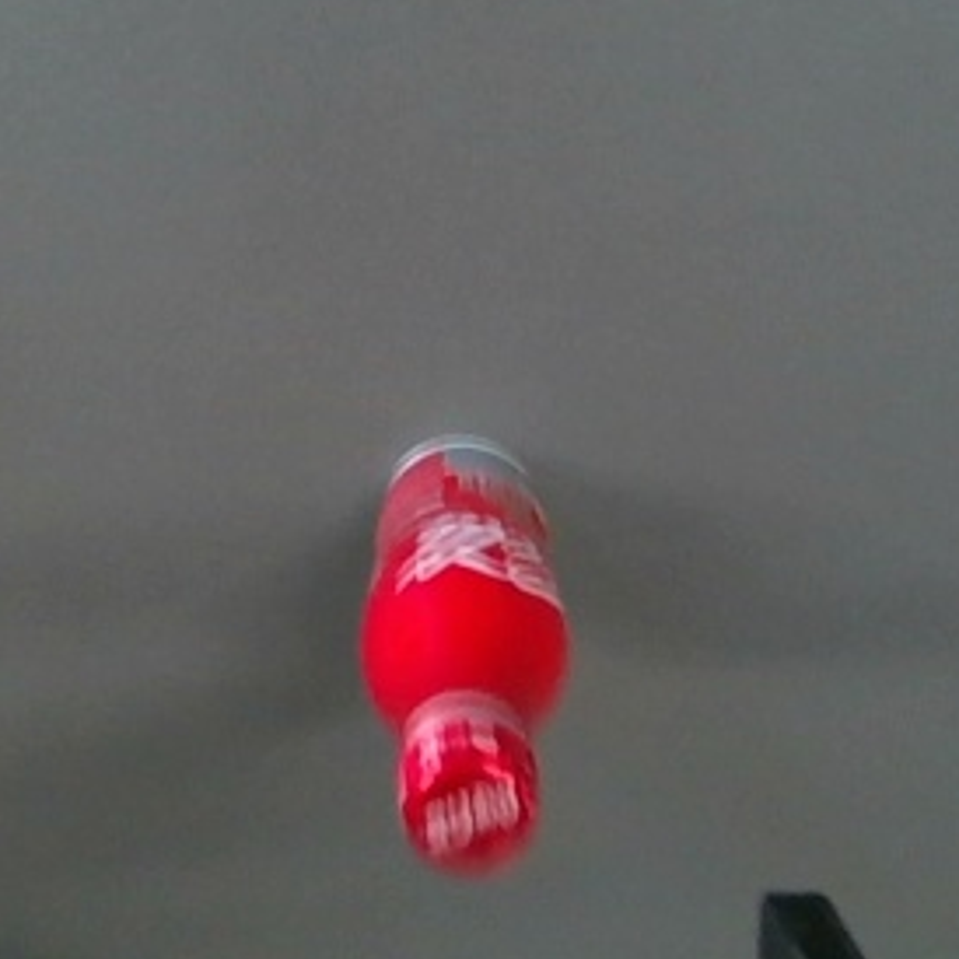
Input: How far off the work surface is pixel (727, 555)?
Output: It's 0 millimeters up.
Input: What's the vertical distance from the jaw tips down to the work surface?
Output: The tips are 275 millimeters up.
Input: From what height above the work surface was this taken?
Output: It's 412 millimeters up.
